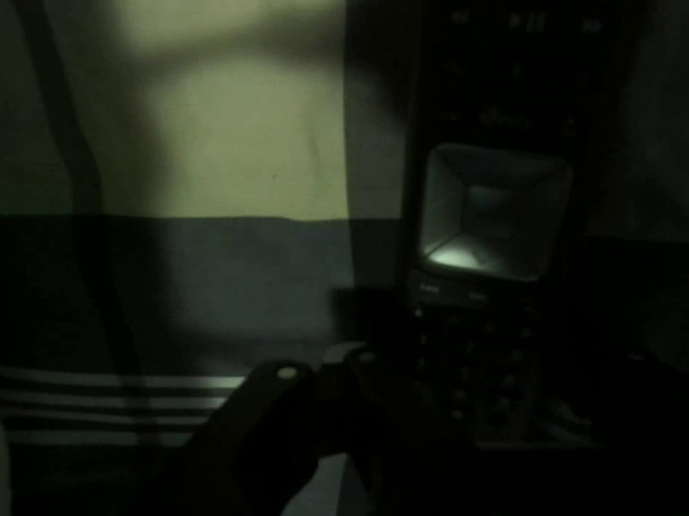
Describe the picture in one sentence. In a very dim view, a dark remote control with a shiny navigation pad lies on patterned cloth with pale blocks and stripes, with dark gripper parts at the bottom.
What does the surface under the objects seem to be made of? It seems to be made of woven fabric.
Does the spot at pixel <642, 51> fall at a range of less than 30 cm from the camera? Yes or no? Yes.
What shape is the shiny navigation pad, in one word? Square
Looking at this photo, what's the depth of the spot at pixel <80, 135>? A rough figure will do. 15 cm.
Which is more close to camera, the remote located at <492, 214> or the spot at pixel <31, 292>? The remote located at <492, 214>.
